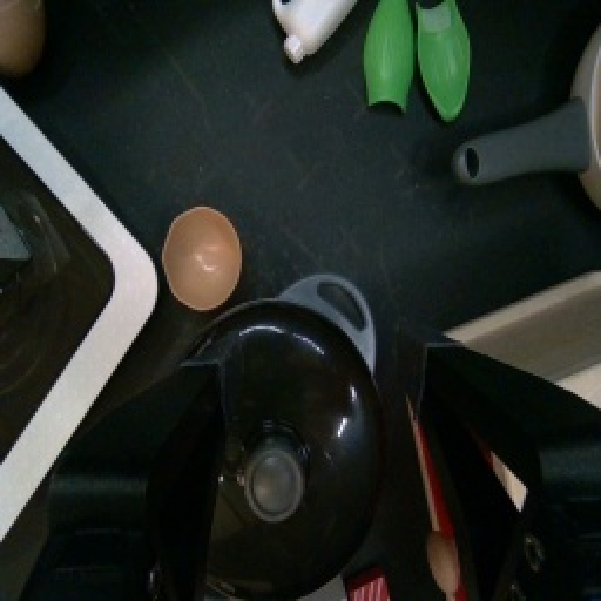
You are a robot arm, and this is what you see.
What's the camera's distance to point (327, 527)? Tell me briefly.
7.1 inches from the camera.
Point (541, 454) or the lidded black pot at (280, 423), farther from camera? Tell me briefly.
It would be the lidded black pot at (280, 423).
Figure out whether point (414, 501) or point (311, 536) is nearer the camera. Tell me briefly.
Point (311, 536) is nearer the lens.
